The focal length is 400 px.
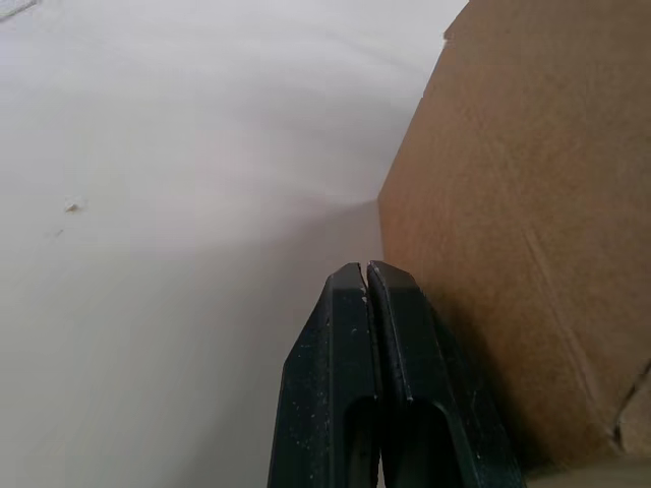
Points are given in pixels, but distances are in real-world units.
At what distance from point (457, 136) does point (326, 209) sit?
0.059 m

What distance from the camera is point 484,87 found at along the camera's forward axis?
0.271 ft

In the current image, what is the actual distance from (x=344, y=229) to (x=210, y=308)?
5.2 centimetres

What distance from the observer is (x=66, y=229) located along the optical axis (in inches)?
4.39

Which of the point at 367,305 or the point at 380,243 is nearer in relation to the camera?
the point at 367,305

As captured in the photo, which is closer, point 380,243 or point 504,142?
point 504,142

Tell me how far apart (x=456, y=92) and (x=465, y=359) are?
62mm

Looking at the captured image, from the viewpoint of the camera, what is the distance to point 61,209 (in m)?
0.115

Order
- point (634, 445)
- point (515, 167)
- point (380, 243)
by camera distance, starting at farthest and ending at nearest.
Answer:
point (380, 243) > point (515, 167) > point (634, 445)

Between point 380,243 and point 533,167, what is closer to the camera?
point 533,167

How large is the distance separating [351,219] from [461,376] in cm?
8.4

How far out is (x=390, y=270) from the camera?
0.269 ft

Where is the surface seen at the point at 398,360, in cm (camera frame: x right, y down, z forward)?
(1.1, 1.8, 6.2)

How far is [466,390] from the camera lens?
60mm

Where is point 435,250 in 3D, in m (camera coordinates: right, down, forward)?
(0.024, 0.002, 0.091)

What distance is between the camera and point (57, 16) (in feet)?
0.543

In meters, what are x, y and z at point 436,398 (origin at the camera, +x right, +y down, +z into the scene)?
(0.016, 0.022, 0.057)

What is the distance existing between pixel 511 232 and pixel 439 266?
2.3 cm

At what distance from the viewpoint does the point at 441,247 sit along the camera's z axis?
88 mm

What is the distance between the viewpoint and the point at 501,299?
2.59 inches

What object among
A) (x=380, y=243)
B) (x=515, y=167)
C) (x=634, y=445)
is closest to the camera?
(x=634, y=445)

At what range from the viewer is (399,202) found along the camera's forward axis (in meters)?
0.127
